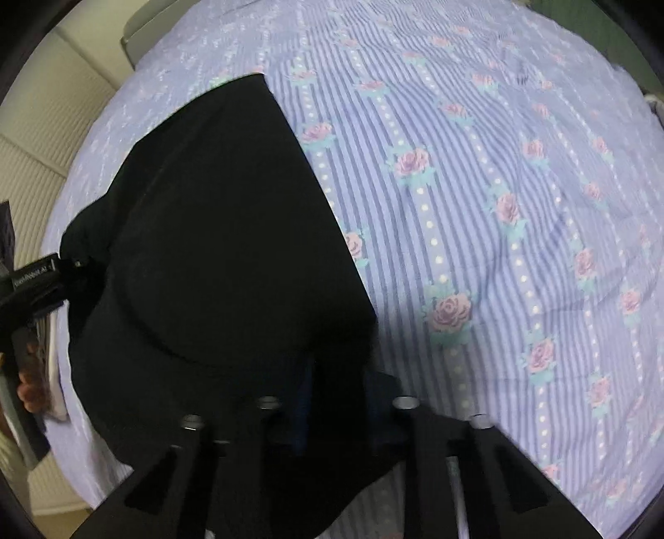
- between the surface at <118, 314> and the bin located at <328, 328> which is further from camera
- I'd need a view that shows the bin, and this one doesn't.
